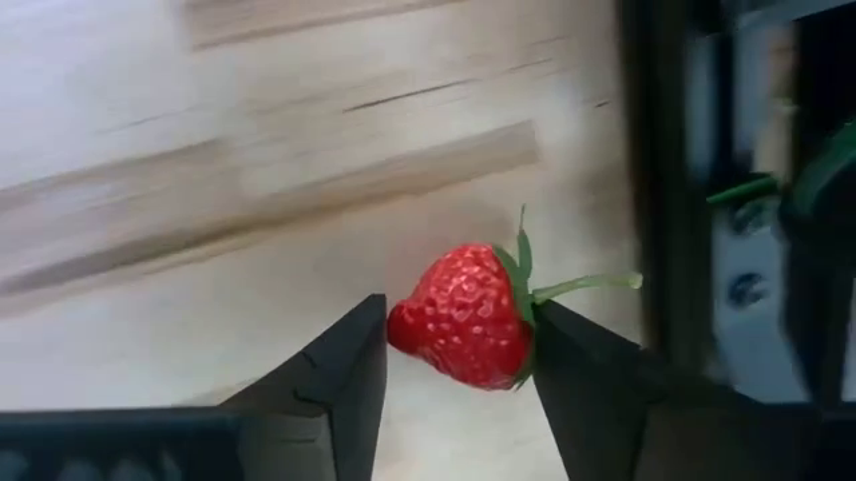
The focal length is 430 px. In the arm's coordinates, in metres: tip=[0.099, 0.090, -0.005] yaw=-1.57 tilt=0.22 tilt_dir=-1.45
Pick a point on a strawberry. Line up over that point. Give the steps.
Strawberry: pixel (460, 314)
Spot straight below the gripper: (466, 312)
Gap right in the image ≈ -0.005 m
Gap up in the image ≈ 0.007 m
Image right, in the arm's axes = (cos(yaw), sin(yaw)) = (cos(-1.57), sin(-1.57)) = (0.001, -1.000)
Image up, in the arm's axes = (-sin(yaw), cos(yaw)) = (1.000, 0.001)
Move = gap right · image right + gap up · image up = -0.005 · (0.001, -1.000) + 0.007 · (1.000, 0.001) = (0.007, 0.005) m
New position = tip + move = (0.099, 0.090) + (0.007, 0.005) = (0.106, 0.095) m
Length of the move = √(0.007² + 0.005²) = 0.009 m
Already lined up (within 0.02 m)? 0.009 < 0.02, so yes
